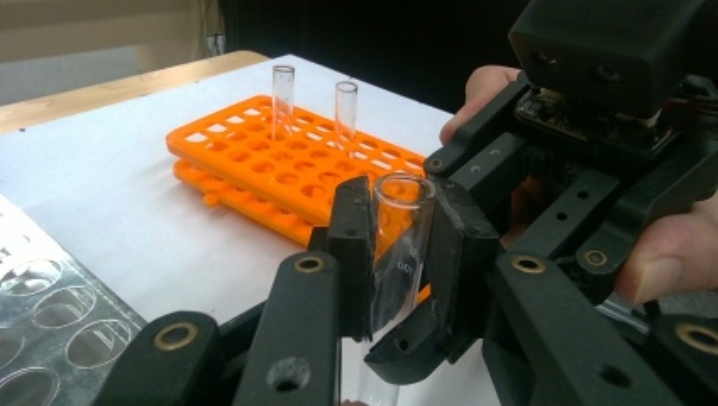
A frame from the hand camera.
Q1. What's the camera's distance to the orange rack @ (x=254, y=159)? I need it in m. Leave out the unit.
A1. 0.279

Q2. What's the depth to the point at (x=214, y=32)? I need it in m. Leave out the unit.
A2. 1.714

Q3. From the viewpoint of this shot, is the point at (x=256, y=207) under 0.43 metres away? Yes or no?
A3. Yes

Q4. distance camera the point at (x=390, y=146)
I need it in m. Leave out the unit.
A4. 0.330

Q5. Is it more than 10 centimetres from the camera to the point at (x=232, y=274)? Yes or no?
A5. Yes

